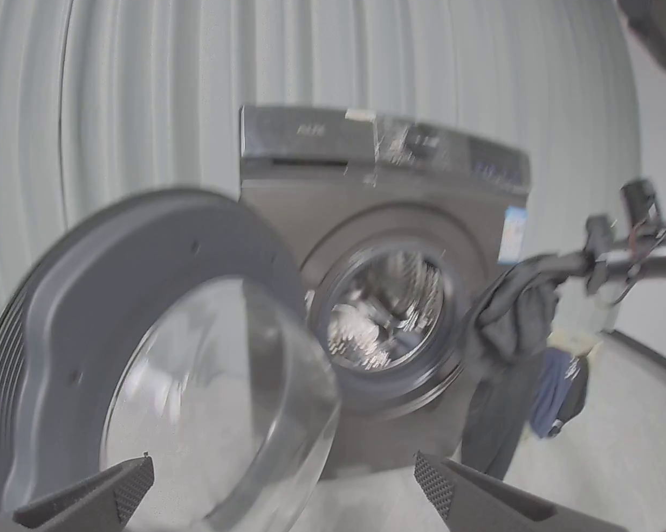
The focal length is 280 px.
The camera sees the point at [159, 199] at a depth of 17 centimetres.
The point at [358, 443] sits 59 centimetres from the camera.
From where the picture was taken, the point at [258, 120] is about 40 centimetres away.
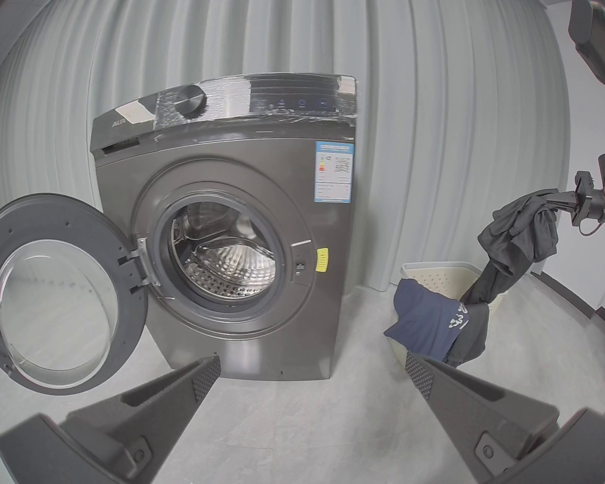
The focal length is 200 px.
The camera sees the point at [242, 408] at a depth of 49 centimetres.
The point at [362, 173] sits 85 centimetres from the camera.
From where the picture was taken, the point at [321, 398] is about 54 centimetres away.
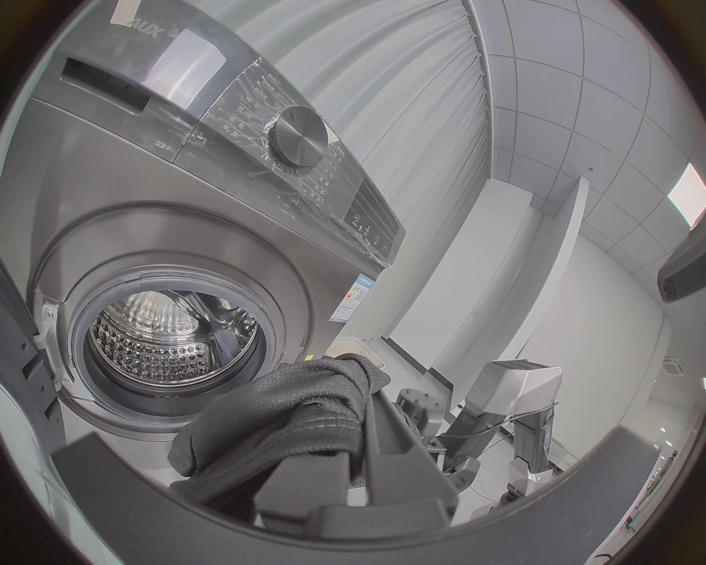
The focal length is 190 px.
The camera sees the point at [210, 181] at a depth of 13 centimetres.
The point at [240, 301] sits 22 centimetres from the camera.
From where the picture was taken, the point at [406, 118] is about 85 centimetres away.
